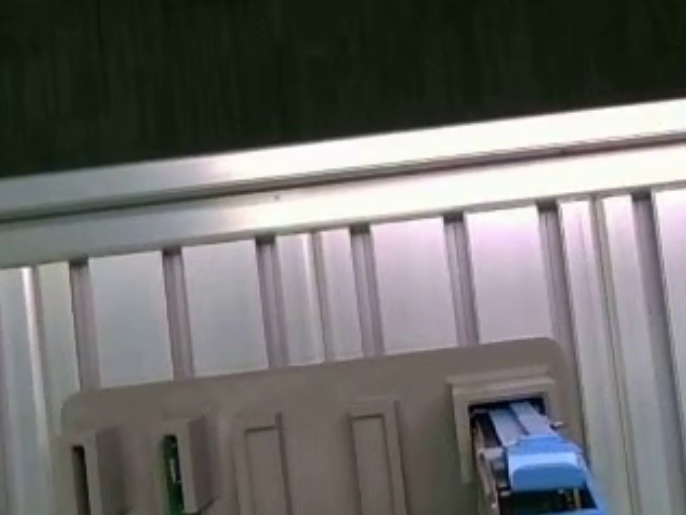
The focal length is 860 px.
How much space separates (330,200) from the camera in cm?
36.3

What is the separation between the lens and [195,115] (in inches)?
47.10

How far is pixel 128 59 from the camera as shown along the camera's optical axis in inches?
47.72

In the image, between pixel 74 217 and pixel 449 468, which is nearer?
pixel 449 468

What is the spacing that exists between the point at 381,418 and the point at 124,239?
0.132 m

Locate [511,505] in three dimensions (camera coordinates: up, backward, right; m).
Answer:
(-0.058, -0.197, 0.039)

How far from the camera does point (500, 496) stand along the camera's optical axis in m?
0.200

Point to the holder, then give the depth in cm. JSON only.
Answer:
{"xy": [310, 459], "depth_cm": 34.9}

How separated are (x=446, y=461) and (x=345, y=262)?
92mm

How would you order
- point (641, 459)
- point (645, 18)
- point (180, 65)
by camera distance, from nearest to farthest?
point (641, 459)
point (645, 18)
point (180, 65)

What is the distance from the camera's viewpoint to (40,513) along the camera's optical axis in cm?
37.2

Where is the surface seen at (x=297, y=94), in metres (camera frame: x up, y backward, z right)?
(0.222, -1.180, -0.059)

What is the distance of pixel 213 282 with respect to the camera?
367 millimetres

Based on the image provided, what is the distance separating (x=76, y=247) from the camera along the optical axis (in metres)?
0.375

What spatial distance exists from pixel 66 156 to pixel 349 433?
96.9cm

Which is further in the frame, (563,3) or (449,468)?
(563,3)

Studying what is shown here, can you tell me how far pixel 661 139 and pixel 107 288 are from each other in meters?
0.241

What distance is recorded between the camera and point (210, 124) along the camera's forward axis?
1193 mm
